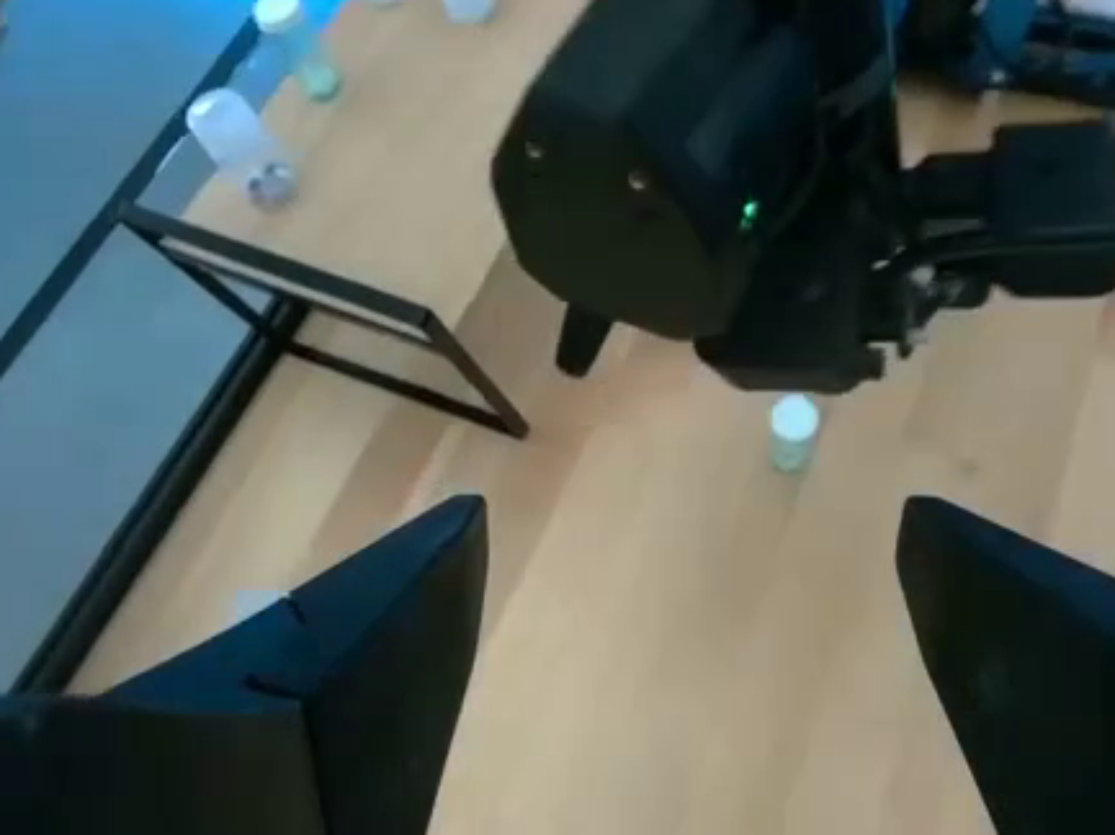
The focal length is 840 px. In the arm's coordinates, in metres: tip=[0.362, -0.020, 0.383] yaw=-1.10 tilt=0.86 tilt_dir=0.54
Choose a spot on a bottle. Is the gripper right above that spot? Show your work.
Bottle: pixel (796, 429)
Spot straight below the gripper: (700, 787)
Gap right in the image ≈ 0.063 m
Gap up in the image ≈ 0.177 m
Image right, in the arm's axes = (cos(yaw), sin(yaw)) = (cos(-1.10), sin(-1.10)) = (0.454, -0.891)
Image up, in the arm's axes = (-sin(yaw), cos(yaw)) = (0.891, 0.454)
Move = gap right * image right + gap up * image up = 0.063 * (0.454, -0.891) + 0.177 * (0.891, 0.454) = (0.186, 0.024) m
Target = tip + move = (0.362, -0.020) + (0.186, 0.024) = (0.548, 0.004) m
Length of the move = sqrt(0.186^2 + 0.024^2) = 0.188 m
Lined up (within 0.02 m)? 0.188 >= 0.02, so no
